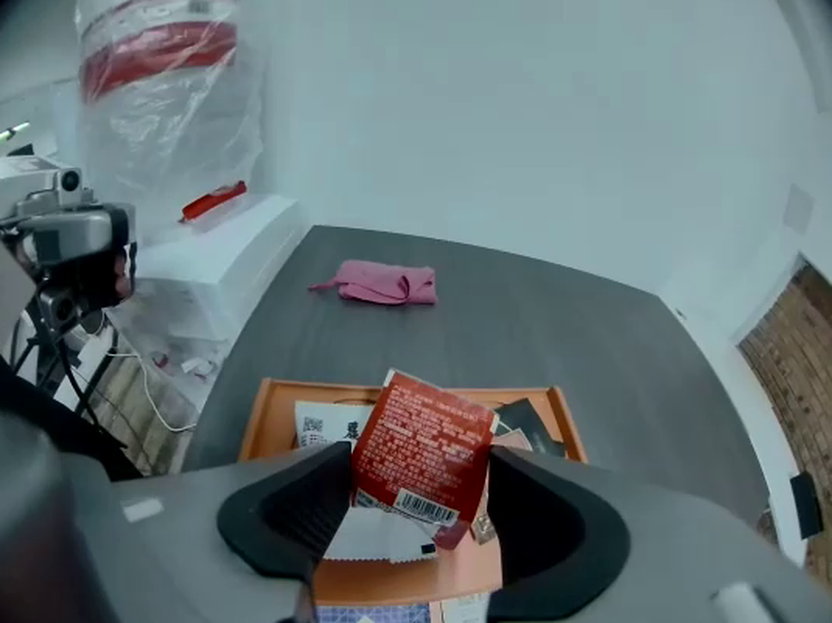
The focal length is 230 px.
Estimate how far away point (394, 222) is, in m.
0.500
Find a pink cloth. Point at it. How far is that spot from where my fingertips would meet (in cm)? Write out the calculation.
Where the fingertips would meet: at (408, 446), depth ≈ 10.7 cm
Pink cloth: at (378, 283), depth ≈ 34.2 cm
Forward = object depth − fingertip depth = 34.2 − 10.7 = 23.5 cm
Right of the fingertips ≈ -5.9 cm
Down from the fingertips ≈ -13.1 cm
Straight-line distance = √(forward² + right² + down²) = √(23.5² + (-5.9)² + (-13.1)²) = 27.5 cm
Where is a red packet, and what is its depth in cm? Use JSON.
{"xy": [420, 449], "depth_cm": 8.5}
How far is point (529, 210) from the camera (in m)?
0.477
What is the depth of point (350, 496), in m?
0.082
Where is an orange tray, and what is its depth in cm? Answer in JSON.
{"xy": [276, 412], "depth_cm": 14.7}
